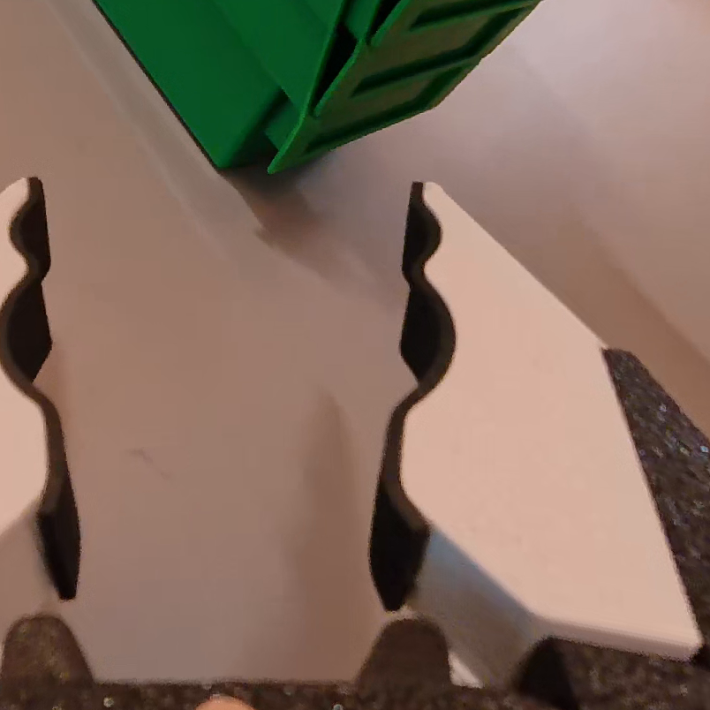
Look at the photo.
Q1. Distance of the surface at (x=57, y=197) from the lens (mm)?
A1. Approximately 197 mm

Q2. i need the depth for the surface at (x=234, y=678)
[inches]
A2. Approximately 7.0 in

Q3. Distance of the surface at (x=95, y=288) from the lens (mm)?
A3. Approximately 193 mm

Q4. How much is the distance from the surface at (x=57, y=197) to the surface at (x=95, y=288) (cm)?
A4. Approximately 3.2 cm

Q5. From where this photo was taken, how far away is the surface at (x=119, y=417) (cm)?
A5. Approximately 18.4 cm

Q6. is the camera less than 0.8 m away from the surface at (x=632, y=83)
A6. Yes

